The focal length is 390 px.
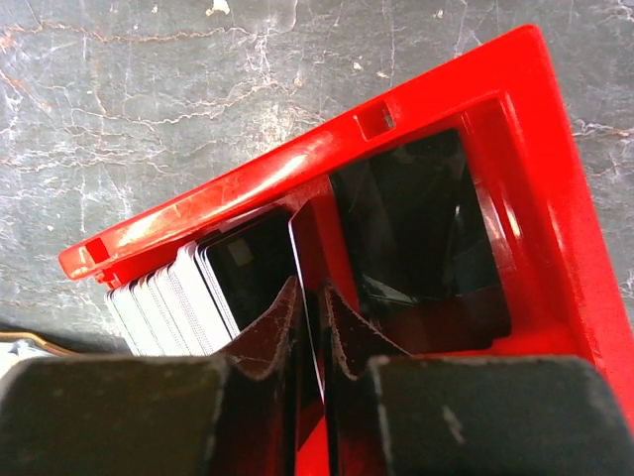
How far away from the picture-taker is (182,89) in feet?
0.584

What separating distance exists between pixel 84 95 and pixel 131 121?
2.8cm

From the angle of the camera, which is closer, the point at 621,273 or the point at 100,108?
the point at 621,273

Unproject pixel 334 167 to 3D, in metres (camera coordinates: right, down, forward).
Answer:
(0.005, -0.017, 0.093)

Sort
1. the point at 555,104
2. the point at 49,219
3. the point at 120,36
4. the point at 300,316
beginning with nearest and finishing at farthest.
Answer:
the point at 555,104
the point at 300,316
the point at 120,36
the point at 49,219

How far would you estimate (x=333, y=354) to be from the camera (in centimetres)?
7.8

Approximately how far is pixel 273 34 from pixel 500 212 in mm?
118

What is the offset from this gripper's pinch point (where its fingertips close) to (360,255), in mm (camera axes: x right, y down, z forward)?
(22, -11, 22)

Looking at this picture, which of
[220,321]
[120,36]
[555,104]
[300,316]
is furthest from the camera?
[120,36]

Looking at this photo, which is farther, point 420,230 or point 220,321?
point 420,230

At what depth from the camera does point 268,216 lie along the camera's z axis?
158 mm

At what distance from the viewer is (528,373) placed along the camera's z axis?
0.033 meters

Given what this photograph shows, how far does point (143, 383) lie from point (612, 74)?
0.569 feet

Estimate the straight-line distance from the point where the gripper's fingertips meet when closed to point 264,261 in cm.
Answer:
2.0

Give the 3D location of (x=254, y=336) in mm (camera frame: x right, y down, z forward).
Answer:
(-14, 22, 90)

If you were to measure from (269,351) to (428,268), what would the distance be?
10.3 centimetres

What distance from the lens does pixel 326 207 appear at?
0.540ft

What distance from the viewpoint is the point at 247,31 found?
0.536 feet

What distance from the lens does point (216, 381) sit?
3.3cm

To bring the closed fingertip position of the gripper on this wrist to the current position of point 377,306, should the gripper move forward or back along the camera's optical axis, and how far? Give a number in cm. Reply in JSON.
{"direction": "forward", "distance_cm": 2.5}

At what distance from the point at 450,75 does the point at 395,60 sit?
8.0 cm

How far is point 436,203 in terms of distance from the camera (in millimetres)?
157

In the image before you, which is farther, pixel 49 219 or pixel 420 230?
pixel 49 219

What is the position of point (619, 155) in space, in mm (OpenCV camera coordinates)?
(113, -31, 142)

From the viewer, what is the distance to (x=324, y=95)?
0.163 m

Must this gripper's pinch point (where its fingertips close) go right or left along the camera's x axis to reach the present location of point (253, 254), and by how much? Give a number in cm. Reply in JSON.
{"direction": "left", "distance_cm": 2.1}

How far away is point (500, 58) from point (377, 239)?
9.8cm
